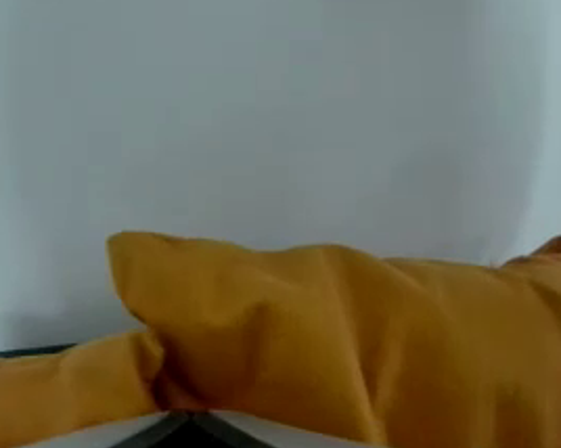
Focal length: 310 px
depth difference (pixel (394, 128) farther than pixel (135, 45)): 10.3 cm.
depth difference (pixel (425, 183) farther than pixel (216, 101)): 10.7 cm.
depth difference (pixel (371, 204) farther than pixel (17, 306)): 10.9 cm.
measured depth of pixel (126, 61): 16.0 cm.
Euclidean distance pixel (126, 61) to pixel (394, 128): 20.6 cm.
